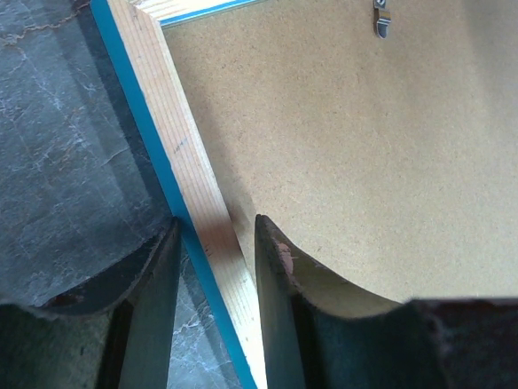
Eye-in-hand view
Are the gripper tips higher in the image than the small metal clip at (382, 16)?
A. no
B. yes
A. no
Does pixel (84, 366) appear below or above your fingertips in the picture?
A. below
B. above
A. below
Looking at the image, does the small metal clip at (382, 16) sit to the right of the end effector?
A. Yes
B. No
A. Yes
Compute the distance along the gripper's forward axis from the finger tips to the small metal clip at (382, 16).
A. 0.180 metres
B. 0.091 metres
B. 0.091 metres
